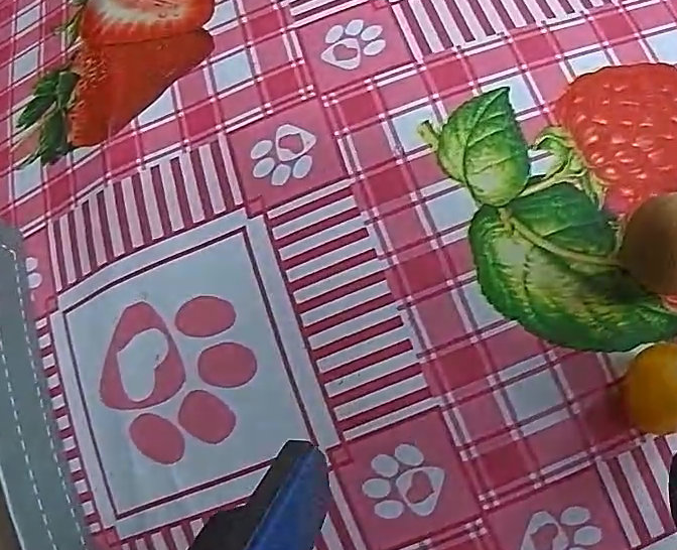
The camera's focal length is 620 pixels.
- Nearer to camera: the point at <399, 455>, or the point at <427, 79>?
Options: the point at <427, 79> | the point at <399, 455>
- the point at <399, 455>
- I'd like the distance from the camera to the point at <167, 376>.
Options: 4.9 cm | 2.7 cm | 9.0 cm | 16.4 cm
- 16.4 cm
- Camera-to-point at <283, 348> range?
Options: 9.8 cm | 16.0 cm
- 16.0 cm
- How far into the scene is the point at <620, 215>, counting from the camera?
Options: 15.0 cm | 7.0 cm | 3.2 cm | 1.5 cm
- 15.0 cm
- camera to the point at <365, 542> distance pls
Options: 5.6 cm | 9.0 cm | 14.3 cm | 3.5 cm
- 14.3 cm
